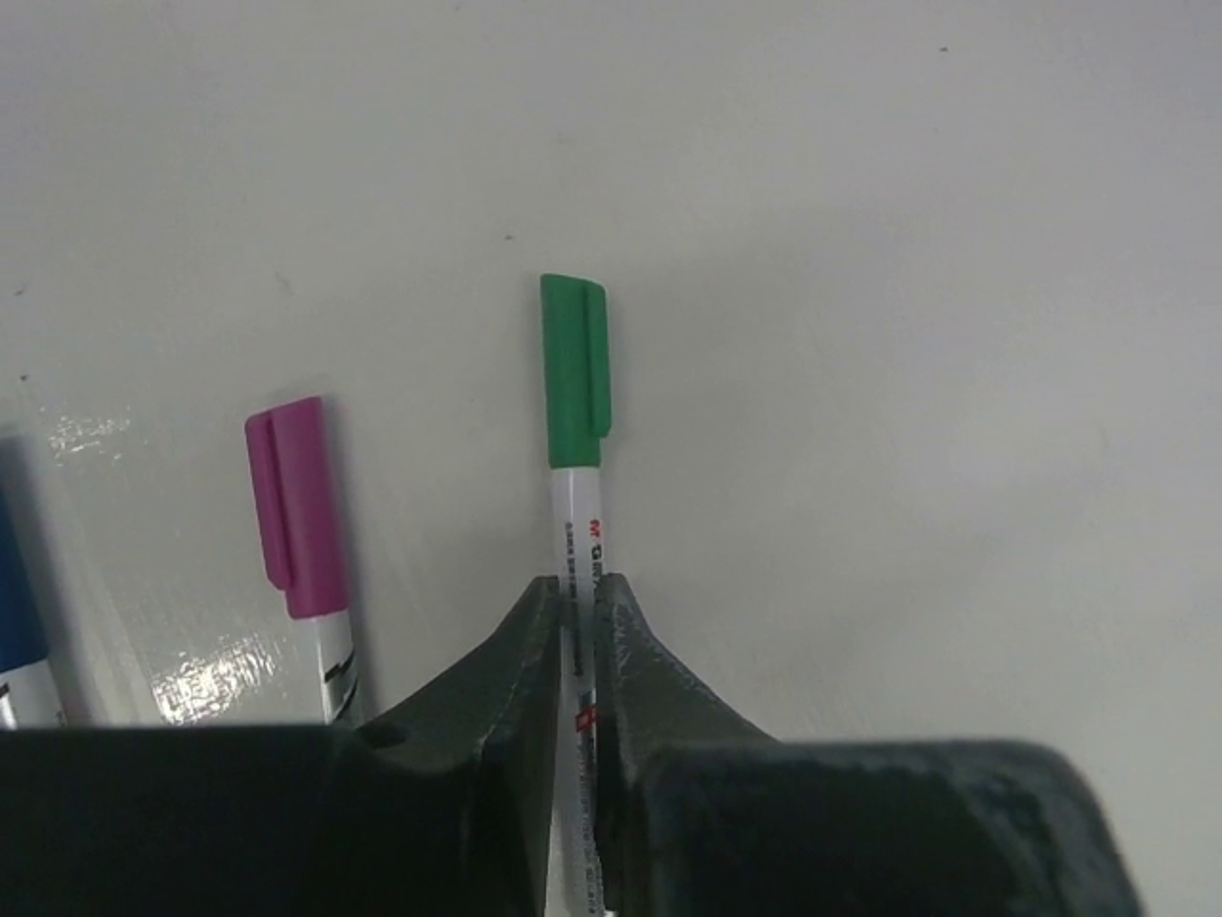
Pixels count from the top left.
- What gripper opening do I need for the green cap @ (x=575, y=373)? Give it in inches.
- Approximately 0.5 in.
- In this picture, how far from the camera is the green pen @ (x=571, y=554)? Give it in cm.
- That's 15.5 cm.
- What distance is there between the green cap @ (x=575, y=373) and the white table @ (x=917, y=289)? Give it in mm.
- I'd say 95 mm.
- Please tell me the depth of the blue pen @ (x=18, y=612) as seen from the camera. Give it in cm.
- Depth: 12.6 cm.
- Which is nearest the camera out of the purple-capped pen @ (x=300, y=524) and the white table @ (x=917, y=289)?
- It looks like the purple-capped pen is nearer.
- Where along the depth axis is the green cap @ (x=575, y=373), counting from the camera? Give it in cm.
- 15.2 cm or so.
